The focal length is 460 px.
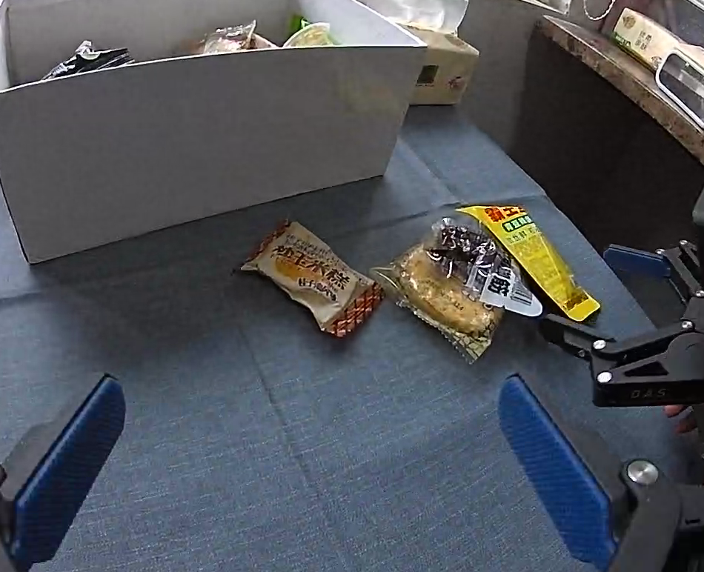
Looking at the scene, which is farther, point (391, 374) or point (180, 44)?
point (180, 44)

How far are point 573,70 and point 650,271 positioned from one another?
652mm

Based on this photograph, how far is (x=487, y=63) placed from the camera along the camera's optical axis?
653 millimetres

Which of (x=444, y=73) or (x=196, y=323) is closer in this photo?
(x=196, y=323)

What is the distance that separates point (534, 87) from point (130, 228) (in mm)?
768

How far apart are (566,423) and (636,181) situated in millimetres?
1237

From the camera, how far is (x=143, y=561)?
15.9cm

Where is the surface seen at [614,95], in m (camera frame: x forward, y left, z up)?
(0.885, -0.638, 0.433)

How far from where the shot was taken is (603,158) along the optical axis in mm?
1067

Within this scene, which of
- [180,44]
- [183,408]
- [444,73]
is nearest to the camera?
[183,408]

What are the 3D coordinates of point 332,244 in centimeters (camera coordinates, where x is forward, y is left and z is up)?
(31.0, 1.3, 2.8)

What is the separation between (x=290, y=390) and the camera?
0.235 meters

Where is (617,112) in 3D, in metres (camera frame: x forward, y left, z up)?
(0.933, -0.672, 0.408)

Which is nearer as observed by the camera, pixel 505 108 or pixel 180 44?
pixel 180 44

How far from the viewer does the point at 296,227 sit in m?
0.289

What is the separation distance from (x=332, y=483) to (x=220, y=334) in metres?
0.101

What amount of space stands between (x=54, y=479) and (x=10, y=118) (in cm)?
18.3

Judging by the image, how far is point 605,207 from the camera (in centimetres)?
116.3

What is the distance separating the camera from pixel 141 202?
0.826ft

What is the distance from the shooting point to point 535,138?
87.4cm

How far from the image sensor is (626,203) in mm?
1092

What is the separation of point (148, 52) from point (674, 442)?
0.562 metres

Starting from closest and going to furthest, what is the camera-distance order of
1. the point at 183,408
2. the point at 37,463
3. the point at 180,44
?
1. the point at 37,463
2. the point at 183,408
3. the point at 180,44
